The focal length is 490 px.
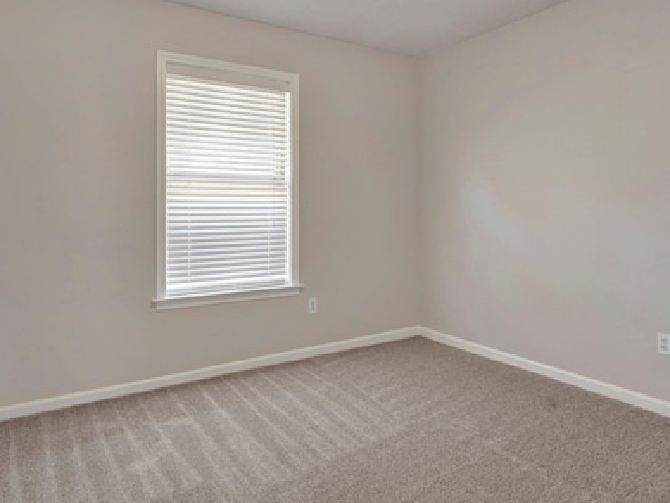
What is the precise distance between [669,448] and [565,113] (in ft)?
6.79

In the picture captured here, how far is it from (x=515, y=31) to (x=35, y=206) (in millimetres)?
3426

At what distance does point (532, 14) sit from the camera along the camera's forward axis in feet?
10.9

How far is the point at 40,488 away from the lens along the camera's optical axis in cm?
223

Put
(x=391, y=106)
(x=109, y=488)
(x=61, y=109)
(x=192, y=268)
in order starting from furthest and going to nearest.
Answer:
(x=391, y=106) > (x=192, y=268) > (x=61, y=109) > (x=109, y=488)

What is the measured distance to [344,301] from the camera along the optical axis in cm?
413

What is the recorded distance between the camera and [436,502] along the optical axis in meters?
2.07

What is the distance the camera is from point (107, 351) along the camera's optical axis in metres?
3.18

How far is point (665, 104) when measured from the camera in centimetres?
266

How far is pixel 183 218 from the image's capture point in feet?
11.1

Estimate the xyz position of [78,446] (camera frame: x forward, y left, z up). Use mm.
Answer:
(2587, 1286, -973)

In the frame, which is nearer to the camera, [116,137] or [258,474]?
[258,474]

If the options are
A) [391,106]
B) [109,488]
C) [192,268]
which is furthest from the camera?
[391,106]

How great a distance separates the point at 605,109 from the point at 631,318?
1.32 meters

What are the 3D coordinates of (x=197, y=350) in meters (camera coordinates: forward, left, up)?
(3.49, 0.95, -0.67)

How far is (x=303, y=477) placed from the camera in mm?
2270

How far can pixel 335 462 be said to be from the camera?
240 cm

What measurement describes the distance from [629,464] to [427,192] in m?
2.64

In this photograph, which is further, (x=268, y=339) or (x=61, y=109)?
(x=268, y=339)

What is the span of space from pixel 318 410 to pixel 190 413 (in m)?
0.75

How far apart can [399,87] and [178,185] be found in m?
2.18

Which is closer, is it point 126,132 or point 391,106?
point 126,132

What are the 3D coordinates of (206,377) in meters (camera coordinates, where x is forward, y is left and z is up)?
(3.52, 0.89, -0.87)
